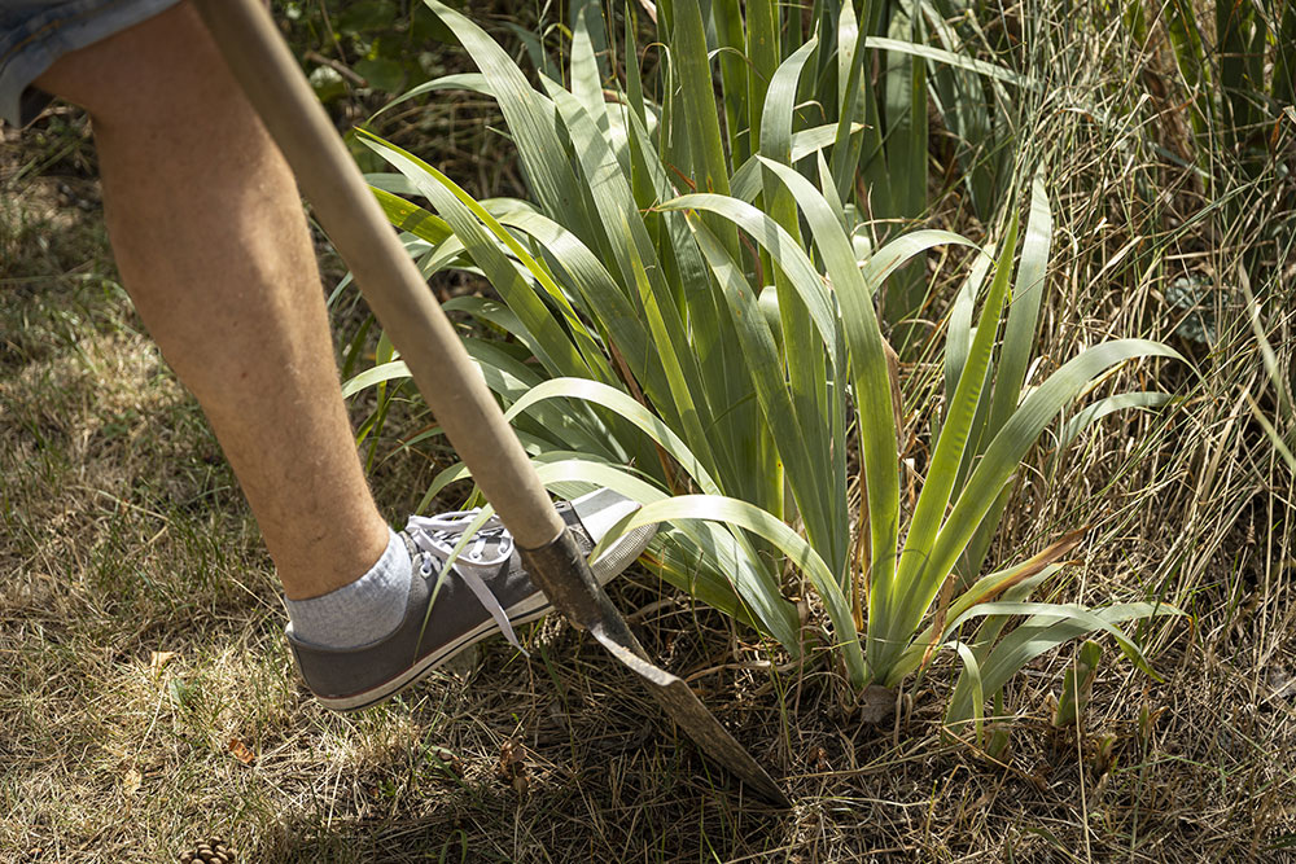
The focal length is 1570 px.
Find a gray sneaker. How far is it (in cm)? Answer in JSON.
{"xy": [459, 599], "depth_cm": 112.7}
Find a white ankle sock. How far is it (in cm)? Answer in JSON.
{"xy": [358, 604], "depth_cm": 107.8}
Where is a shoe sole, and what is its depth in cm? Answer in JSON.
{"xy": [489, 626], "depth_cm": 113.7}
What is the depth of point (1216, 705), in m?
1.15
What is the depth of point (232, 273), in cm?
97.6
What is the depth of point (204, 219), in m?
0.97
